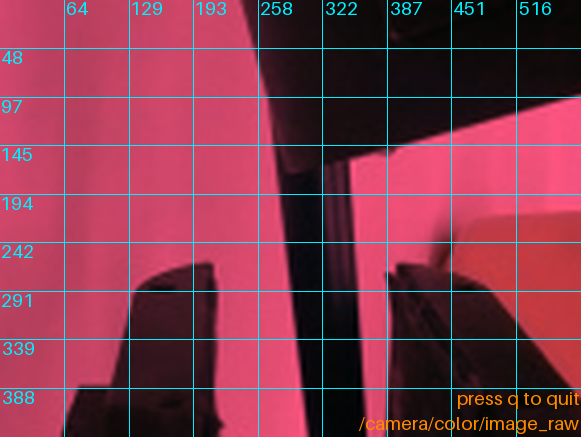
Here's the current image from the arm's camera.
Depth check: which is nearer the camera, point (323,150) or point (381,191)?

point (323,150)

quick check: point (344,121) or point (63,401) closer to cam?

point (344,121)

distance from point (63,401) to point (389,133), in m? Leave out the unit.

0.081

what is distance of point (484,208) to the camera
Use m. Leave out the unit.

0.311

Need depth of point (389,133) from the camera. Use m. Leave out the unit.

0.077

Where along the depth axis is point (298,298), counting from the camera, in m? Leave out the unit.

0.081

